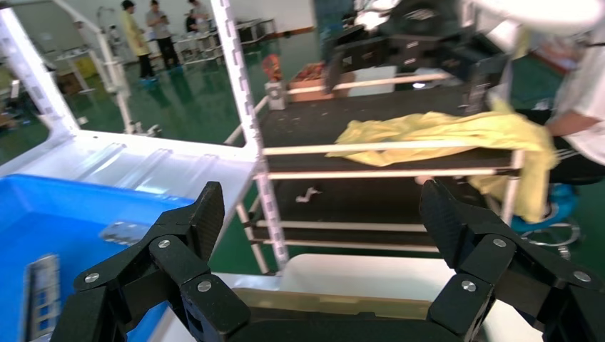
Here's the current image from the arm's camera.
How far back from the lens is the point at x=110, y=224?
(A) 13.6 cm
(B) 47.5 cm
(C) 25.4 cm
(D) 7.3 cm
(B)
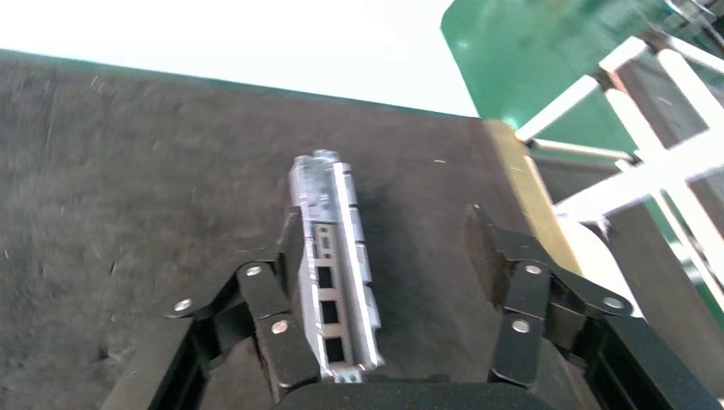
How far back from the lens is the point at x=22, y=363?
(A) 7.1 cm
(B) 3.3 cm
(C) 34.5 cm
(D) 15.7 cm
(D)
